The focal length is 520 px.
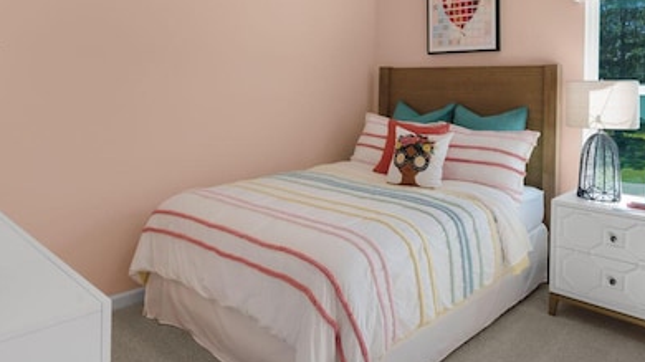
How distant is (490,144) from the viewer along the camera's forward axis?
317 centimetres

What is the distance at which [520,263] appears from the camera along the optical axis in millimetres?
2770

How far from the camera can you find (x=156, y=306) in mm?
3048

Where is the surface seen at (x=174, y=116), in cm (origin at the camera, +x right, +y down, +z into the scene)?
(-90, -40, 337)

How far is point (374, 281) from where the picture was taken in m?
2.00

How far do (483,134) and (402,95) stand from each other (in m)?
1.08

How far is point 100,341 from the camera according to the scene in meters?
0.97

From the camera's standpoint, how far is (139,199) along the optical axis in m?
3.30

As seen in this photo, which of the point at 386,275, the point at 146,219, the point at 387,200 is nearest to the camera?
the point at 386,275

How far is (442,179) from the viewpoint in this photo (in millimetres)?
3242

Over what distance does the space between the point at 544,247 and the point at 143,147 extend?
261 cm

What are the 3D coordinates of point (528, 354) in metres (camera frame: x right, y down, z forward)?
(1.04, 0.87, 2.53)

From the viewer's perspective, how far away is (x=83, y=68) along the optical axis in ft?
9.84

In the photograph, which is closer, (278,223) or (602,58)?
(278,223)

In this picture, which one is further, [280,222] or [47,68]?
[47,68]

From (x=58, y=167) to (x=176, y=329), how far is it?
106 centimetres

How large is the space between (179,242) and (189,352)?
1.77 ft

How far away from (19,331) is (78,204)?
7.74 feet

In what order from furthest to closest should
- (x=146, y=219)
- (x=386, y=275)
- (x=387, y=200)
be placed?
(x=146, y=219) > (x=387, y=200) > (x=386, y=275)

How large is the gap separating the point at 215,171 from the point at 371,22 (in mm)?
1907

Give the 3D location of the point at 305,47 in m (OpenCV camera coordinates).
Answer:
(-0.12, -1.02, 3.98)

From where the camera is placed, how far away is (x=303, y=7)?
393 centimetres
